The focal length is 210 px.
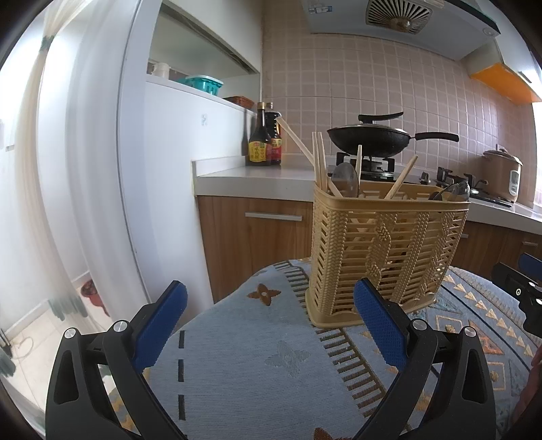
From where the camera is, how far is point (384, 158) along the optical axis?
0.640m

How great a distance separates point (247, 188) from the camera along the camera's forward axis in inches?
18.68

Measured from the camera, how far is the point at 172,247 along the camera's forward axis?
44.8 centimetres

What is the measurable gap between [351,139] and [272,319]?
57.7 centimetres

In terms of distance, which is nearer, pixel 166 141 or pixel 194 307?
pixel 166 141

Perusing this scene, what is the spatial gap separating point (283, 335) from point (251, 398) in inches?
3.04

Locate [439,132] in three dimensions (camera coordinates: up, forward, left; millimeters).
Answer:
(301, 466, -551)

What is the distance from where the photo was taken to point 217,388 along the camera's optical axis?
13.1 cm

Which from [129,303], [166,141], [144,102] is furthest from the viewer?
[166,141]

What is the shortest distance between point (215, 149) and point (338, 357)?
0.606 meters

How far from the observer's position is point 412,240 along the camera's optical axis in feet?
0.512

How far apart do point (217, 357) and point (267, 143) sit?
0.740 m

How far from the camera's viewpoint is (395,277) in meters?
0.173

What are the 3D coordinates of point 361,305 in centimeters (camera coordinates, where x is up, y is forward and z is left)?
(-4.2, 9.6, -4.7)

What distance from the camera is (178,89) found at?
14.76 inches

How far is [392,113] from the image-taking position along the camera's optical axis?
76.9 cm

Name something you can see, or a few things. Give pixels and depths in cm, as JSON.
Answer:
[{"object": "white partition wall", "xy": [102, 169], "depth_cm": 24.9}, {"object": "tan woven plastic utensil basket", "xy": [386, 250], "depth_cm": 16.1}, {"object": "blue patterned cloth", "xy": [244, 359], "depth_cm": 16.3}]

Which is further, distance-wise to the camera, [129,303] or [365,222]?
[129,303]
